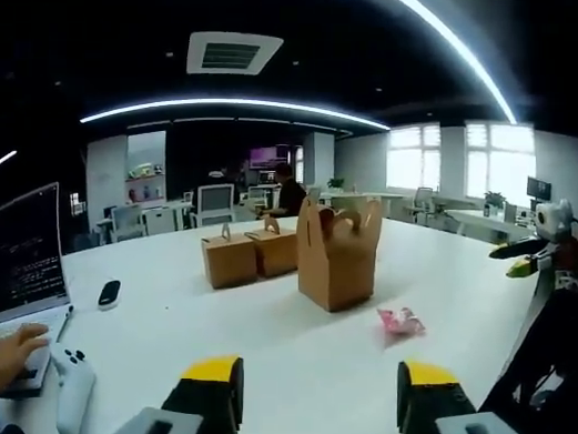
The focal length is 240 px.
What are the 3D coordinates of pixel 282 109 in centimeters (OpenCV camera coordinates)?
(-18.9, -230.2, 463.5)

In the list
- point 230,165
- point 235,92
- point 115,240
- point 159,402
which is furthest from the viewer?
point 230,165

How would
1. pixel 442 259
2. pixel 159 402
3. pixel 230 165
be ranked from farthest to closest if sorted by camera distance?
pixel 230 165 → pixel 442 259 → pixel 159 402

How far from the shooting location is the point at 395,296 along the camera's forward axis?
362 mm

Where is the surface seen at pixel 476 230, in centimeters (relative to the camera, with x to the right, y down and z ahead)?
(279.4, 7.6, 271.1)

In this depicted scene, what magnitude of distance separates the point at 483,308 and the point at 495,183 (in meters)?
4.75

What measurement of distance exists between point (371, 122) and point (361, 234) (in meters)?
5.33

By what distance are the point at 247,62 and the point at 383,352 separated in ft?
9.69

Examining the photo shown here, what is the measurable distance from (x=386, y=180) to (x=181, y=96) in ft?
15.97

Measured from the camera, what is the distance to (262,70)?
2719 millimetres

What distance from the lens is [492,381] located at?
13.2cm

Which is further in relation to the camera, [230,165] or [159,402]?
[230,165]

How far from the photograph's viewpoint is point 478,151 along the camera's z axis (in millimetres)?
3473

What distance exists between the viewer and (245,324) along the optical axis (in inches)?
11.98

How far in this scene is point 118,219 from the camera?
2.52m

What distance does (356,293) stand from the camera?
1.145 ft

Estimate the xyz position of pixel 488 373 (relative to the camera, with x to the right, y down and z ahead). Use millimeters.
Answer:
(223, 166, 145)

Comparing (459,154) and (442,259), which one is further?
(459,154)

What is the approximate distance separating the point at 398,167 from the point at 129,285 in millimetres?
5786

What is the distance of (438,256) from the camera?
0.57m

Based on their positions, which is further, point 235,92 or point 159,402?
point 235,92

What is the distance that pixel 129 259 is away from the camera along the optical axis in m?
0.64
